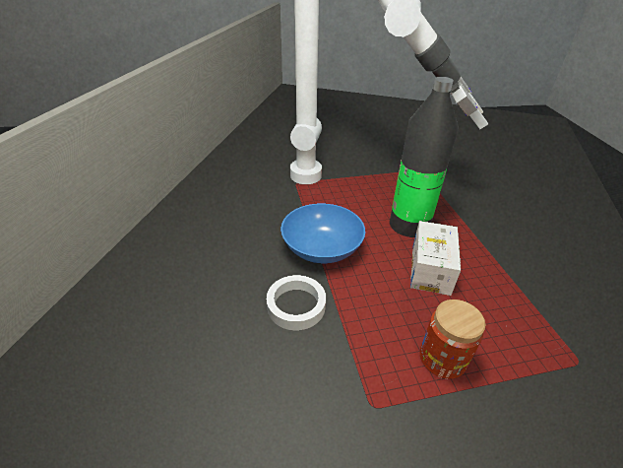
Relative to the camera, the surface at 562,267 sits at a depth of 74.3 cm.
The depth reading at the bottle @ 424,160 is 68.5 cm.
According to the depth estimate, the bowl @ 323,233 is 79.9 cm from the camera.
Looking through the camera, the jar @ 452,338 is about 49.9 cm away.
